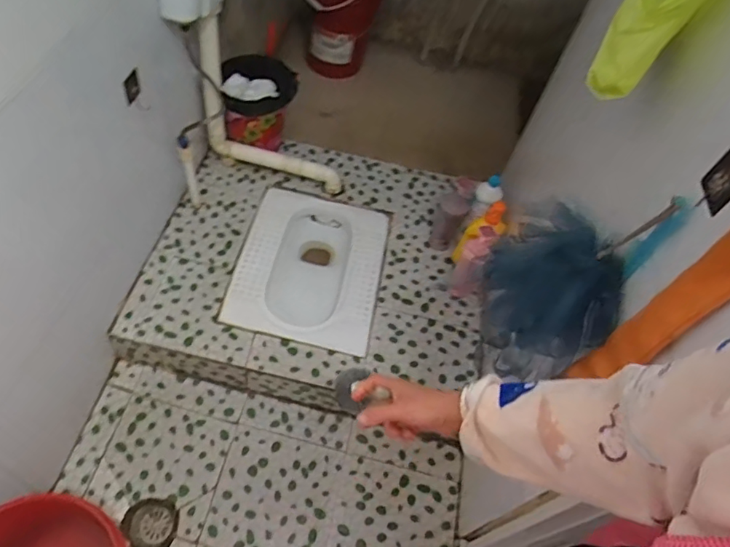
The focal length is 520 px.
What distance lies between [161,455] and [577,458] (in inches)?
45.98

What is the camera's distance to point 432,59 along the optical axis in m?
2.737

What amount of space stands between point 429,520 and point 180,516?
2.092ft

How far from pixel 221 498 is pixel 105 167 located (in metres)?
0.962

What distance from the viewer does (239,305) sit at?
4.762ft

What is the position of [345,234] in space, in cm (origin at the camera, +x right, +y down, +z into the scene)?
(-7.2, -13.4, 178.5)

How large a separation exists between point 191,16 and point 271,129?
0.550m

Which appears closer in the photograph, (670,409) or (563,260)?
(670,409)

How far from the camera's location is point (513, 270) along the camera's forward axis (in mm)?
849

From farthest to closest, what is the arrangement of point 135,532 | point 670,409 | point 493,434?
point 135,532
point 493,434
point 670,409

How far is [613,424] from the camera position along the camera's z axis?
18.39 inches

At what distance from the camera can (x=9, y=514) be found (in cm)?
86.7

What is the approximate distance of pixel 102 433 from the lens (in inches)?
52.39

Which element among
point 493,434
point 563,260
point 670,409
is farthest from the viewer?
point 563,260

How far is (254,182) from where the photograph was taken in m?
1.723

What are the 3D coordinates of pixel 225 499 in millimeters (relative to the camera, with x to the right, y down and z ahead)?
(-361, 584, 1311)

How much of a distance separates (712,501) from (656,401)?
10.3cm

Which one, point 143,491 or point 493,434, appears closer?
point 493,434

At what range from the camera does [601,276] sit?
804 millimetres

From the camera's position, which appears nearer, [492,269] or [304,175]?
[492,269]

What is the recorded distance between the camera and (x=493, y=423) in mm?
553

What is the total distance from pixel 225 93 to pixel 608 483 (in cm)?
143.9

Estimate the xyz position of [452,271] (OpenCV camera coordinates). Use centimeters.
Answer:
(27.0, -0.6, 167.3)
